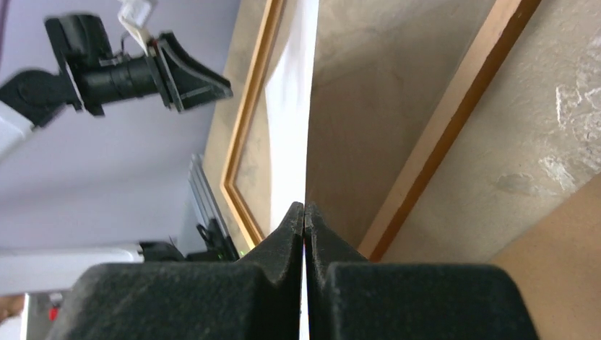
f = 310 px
<question>Which one is farther, camera-wise: pixel <368, 172> or pixel <213, 250>? Use a full sentence.</question>
<answer>Ranking pixel <368, 172> and pixel <213, 250> by depth, the farther comes out as pixel <213, 250>.</answer>
<question>Compare the depth of pixel <344, 219> and pixel <102, 42>. Which is farther? Use a full sentence.</question>
<answer>In terms of distance to the camera, between pixel <344, 219> and pixel <102, 42> the larger belongs to pixel <102, 42>.</answer>
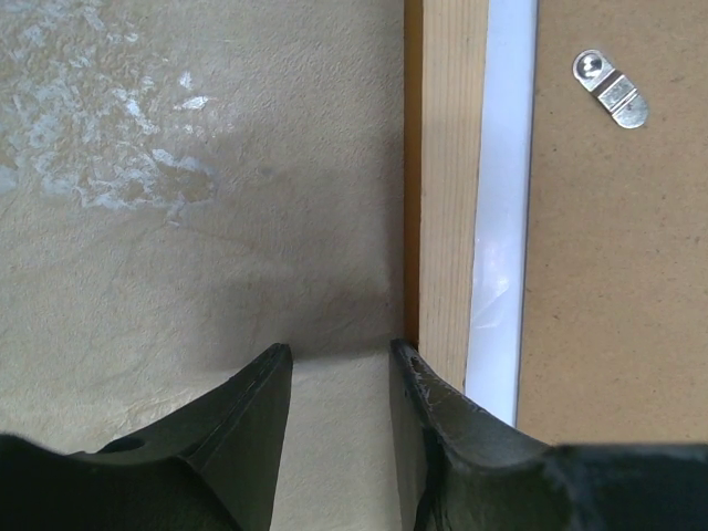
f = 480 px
<question>Which one is farther, camera-wise: pixel <175, 101> or pixel <643, 426>? Use a full sentence.</question>
<answer>Ranking pixel <175, 101> and pixel <643, 426> by depth, the farther comes out as pixel <643, 426>.</answer>
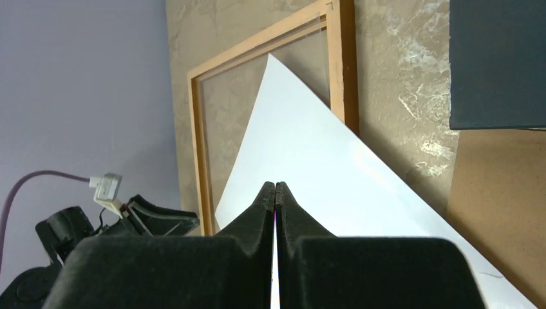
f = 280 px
<question>Which one is farther, camera-wise: pixel <501, 159> or pixel <490, 89>? Use a full sentence.</question>
<answer>Ranking pixel <501, 159> and pixel <490, 89> by depth, the farther comes out as pixel <501, 159>.</answer>
